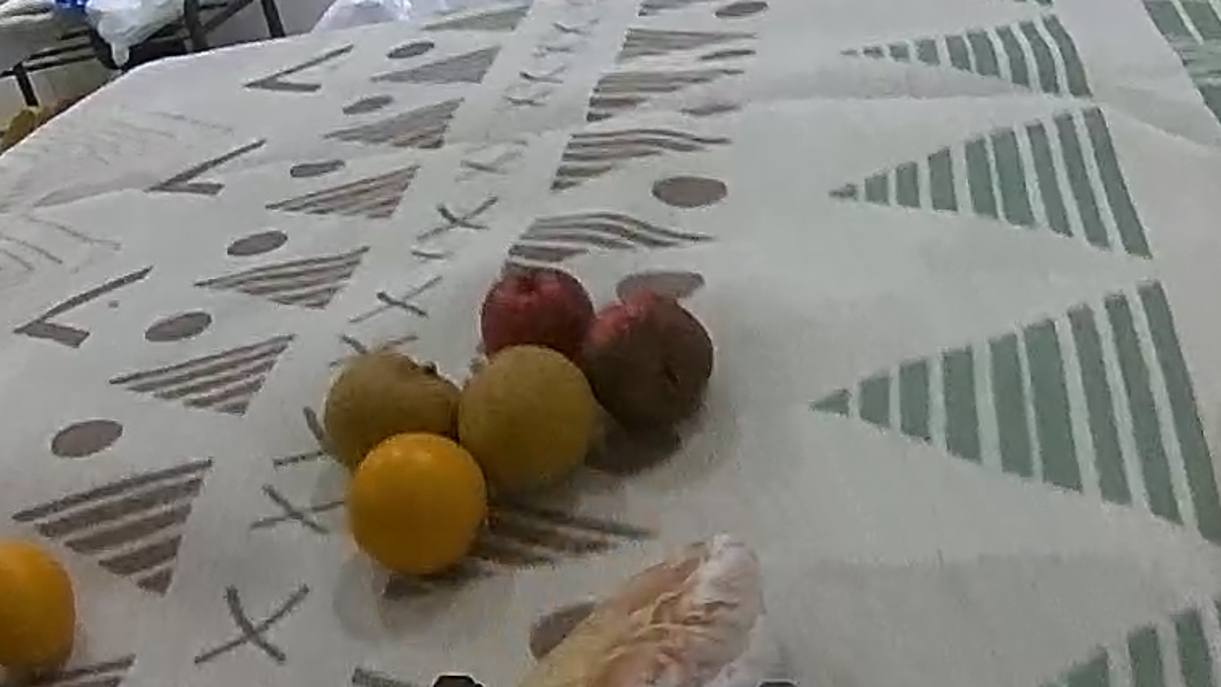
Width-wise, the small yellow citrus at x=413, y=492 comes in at 24 mm.
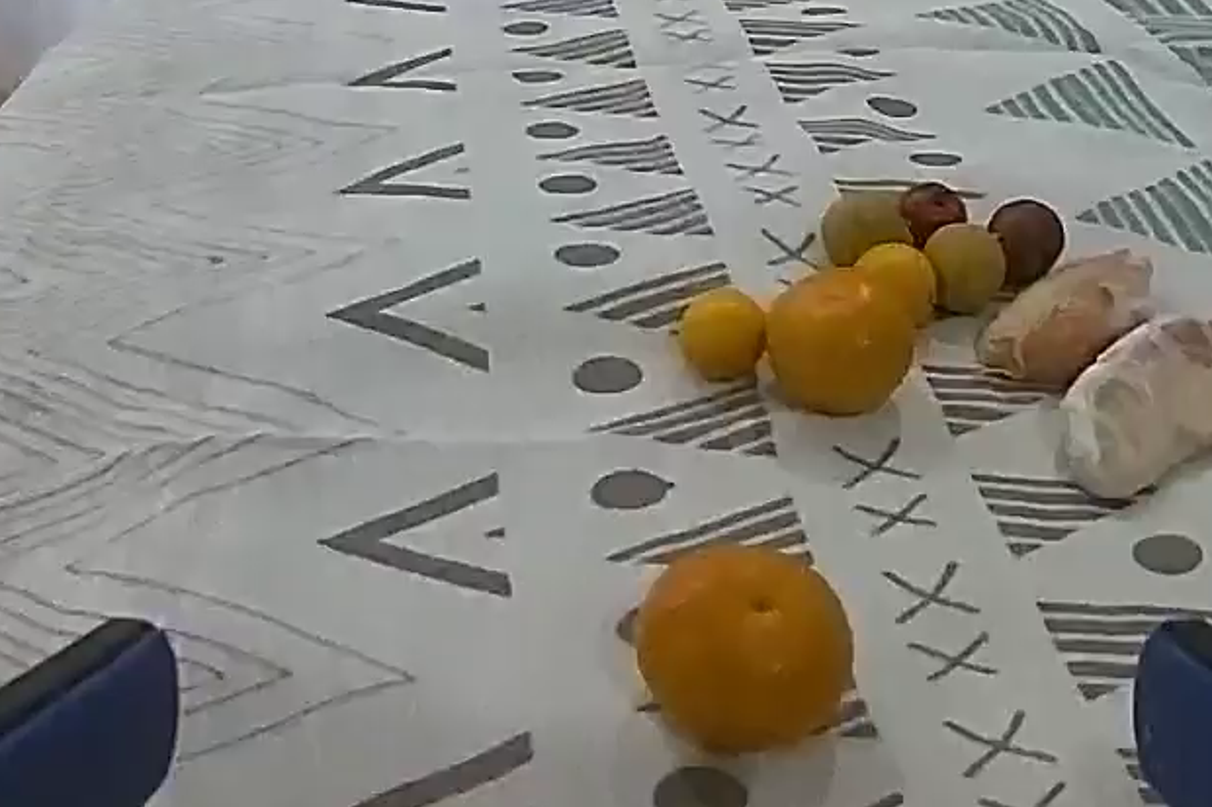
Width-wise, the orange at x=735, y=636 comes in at 42 mm.
